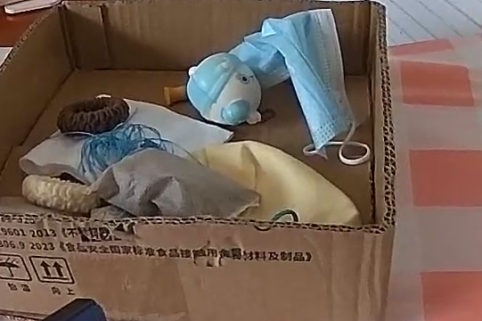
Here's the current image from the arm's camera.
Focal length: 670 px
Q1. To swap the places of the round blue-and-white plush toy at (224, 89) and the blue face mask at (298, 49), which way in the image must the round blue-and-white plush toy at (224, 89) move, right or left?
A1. Right.

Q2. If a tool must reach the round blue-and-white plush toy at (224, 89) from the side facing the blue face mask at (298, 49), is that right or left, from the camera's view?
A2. Right.

